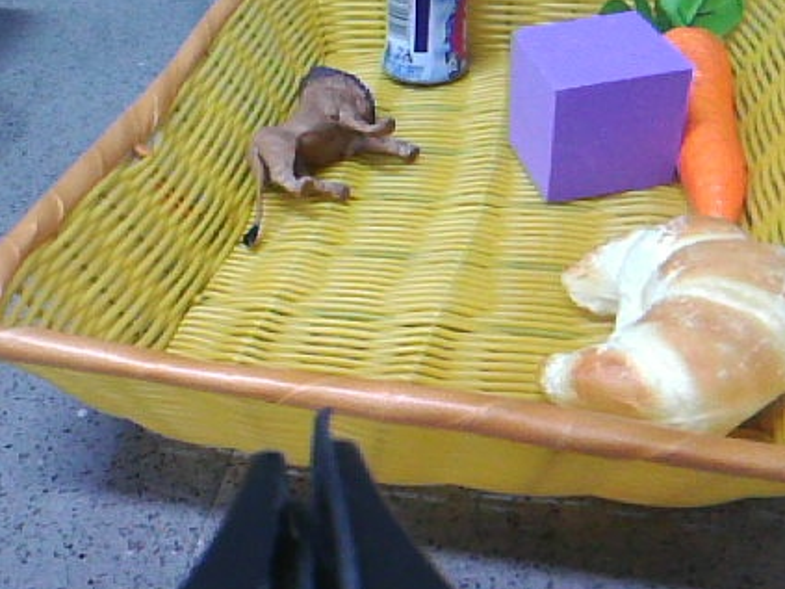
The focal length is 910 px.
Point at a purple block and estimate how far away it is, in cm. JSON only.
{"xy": [598, 84], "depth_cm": 38.2}
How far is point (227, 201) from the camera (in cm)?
41.5
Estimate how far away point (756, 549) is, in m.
0.282
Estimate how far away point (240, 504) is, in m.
0.096
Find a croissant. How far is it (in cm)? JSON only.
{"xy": [722, 313], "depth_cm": 27.6}
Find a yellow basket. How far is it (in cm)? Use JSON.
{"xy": [403, 307], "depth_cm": 36.2}
